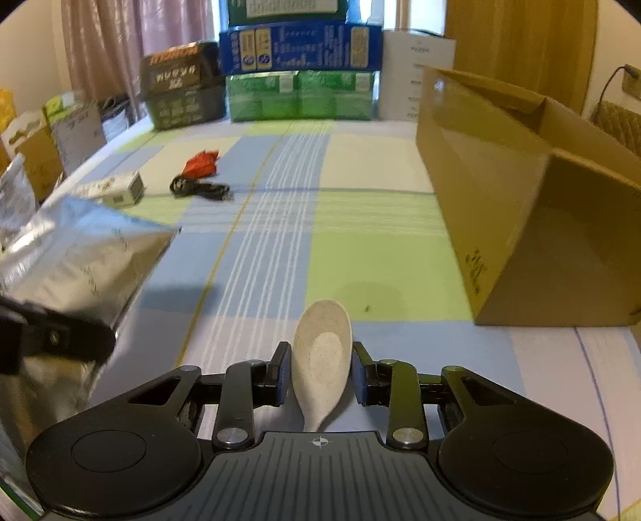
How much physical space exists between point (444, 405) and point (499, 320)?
13.4 cm

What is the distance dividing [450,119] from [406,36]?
0.965 feet

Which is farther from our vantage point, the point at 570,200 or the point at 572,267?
the point at 572,267

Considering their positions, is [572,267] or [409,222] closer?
[572,267]

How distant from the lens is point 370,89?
44.0cm

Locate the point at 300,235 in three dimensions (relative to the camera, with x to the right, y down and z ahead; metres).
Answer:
(-0.017, -0.037, 0.263)

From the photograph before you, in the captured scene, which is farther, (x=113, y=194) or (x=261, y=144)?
(x=261, y=144)

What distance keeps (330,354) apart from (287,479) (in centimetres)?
10.3

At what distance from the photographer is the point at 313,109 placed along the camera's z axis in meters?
0.473

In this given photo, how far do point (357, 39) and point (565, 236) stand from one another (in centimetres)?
45.5

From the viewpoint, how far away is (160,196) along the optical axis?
1.066 feet

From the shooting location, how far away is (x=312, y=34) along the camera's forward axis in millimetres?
377

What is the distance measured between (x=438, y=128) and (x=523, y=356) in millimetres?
247

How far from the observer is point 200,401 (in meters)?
0.081

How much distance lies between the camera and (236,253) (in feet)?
0.809

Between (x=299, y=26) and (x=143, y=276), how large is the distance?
0.473 metres

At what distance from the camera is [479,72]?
1.747ft

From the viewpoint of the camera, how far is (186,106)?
1.563 feet

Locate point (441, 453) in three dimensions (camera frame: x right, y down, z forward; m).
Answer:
(0.024, 0.034, 0.048)

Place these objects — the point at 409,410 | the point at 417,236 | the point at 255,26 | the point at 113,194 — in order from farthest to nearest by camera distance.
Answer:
the point at 255,26
the point at 113,194
the point at 417,236
the point at 409,410

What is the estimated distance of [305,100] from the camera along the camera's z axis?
46.0 cm

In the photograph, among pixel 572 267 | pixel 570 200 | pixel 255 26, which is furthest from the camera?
pixel 255 26

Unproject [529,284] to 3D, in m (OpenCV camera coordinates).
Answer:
(0.131, 0.004, 0.154)
